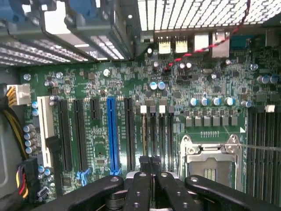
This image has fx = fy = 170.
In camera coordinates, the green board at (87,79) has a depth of 21.0 cm.
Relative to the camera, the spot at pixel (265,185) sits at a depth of 20.8 cm.
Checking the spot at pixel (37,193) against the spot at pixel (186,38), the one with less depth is the spot at pixel (186,38).
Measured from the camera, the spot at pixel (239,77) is 19.9 cm away.
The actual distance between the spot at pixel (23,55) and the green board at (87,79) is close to 7.1 cm.
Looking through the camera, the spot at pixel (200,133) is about 20.8 cm away.
